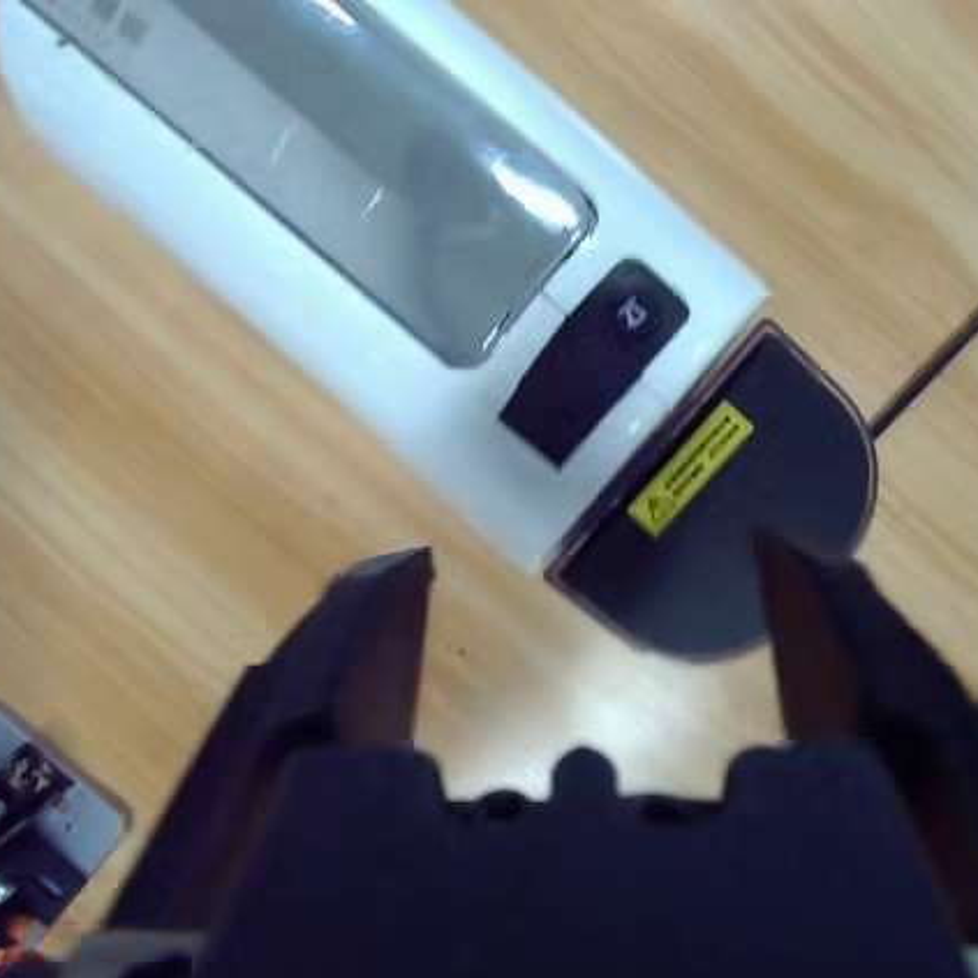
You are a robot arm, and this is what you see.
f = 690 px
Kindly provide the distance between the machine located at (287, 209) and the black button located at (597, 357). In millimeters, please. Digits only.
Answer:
80
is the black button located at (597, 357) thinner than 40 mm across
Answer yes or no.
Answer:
Yes
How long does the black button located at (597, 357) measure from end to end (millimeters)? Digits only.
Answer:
47
